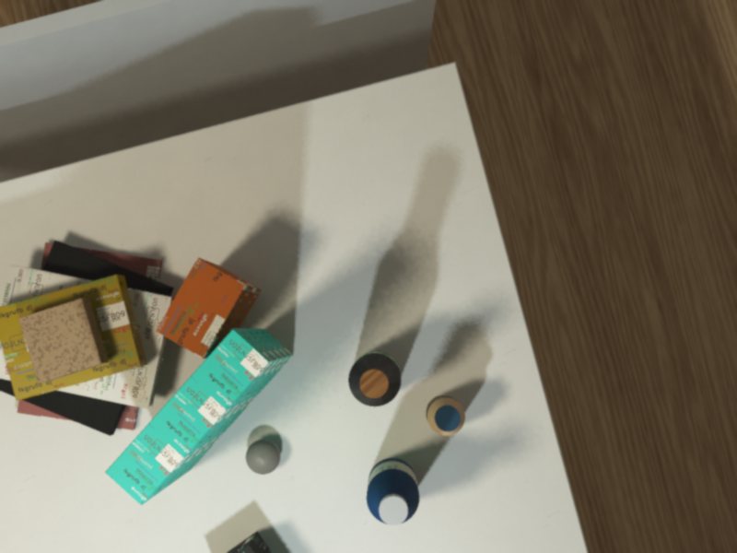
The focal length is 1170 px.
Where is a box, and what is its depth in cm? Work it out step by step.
Pixel: (207, 308)
Endpoints: (186, 348), (230, 272)
Span in pixels = sqrt((230 - 186)**2 + (348 - 272)**2) = 88 px
Actual span ~ 9.8 cm
Depth = focal length * actual span / span in pixels = 1170 * 9.8 / 88 = 130.3 cm
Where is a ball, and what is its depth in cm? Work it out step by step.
Pixel: (263, 456)
Endpoints: (246, 457), (280, 457)
Span in pixels = 280 - 246 = 34 px
Actual span ~ 4.1 cm
Depth = focal length * actual span / span in pixels = 1170 * 4.1 / 34 = 141.1 cm
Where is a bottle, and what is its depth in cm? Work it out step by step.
Pixel: (375, 379)
Endpoints: (356, 398), (394, 360)
Span in pixels = sqrt((394 - 356)**2 + (398 - 360)**2) = 54 px
Actual span ~ 6.1 cm
Depth = focal length * actual span / span in pixels = 1170 * 6.1 / 54 = 132.2 cm
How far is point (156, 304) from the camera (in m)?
1.40
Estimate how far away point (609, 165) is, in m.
2.31
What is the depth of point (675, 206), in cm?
230.1
